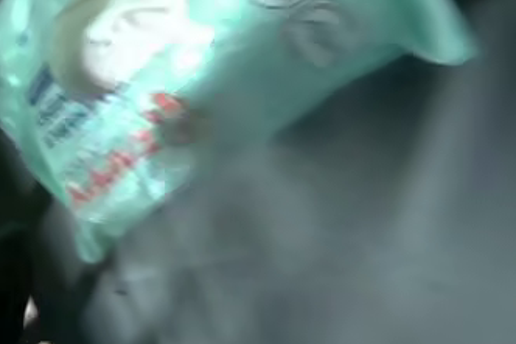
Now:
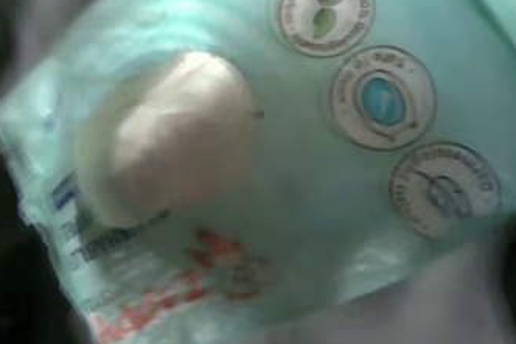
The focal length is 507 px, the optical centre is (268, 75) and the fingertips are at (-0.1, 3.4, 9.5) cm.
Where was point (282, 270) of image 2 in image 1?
[218, 115]
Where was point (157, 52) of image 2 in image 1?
out of view
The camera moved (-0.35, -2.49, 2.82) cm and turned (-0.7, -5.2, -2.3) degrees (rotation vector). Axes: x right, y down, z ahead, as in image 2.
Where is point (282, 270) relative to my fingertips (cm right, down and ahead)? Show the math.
Match in image 1: (218, 115)
Lens distortion: small
Without the rotation = (218, 115) rotated by (0.7, 5.2, 2.3) degrees = (263, 107)
Disparity in y = 107 - 270 = -163 px
Pixels from centre = 107 - 75 = 32 px
Depth = (focal length · move down - pixels from centre · move ahead) / disparity = (507 · (-2.49) - 32 · 2.82) / (-163) = (-1262.43 - 90.24) / (-163) = -1352.67 / (-163) = 8.3 cm
Right of the camera = (x - centre x) · depth / focal length = (282 - 268) · 8.3 / 507 = 0.2 cm
Down from the camera = (y - centre y) · depth / focal length = (270 - 75) · 8.3 / 507 = 3.2 cm
Offset = (right, down, depth) - fingertips = (0.2, 3.2, 8.3) - (-0.1, 3.4, 9.5) = (0.3, -0.2, -1.2) cm
Is that point where the fingertips would close? yes
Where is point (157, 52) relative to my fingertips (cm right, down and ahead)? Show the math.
Match in image 1: out of view, so can't triangulate
Estimated depth ≈ 8.9 cm
Right of the camera = (x - centre x) · depth / focal length = (157 - 268) · 8.9 / 507 = -1.9 cm
Down from the camera = (y - centre y) · depth / focal length = (52 - 75) · 8.9 / 507 = -0.4 cm
Offset = (right, down, depth) - fingertips = (-1.9, -0.4, 8.9) - (-0.1, 3.4, 9.5) = (-1.8, -3.8, -0.6) cm
Is that point where the fingertips would close? no
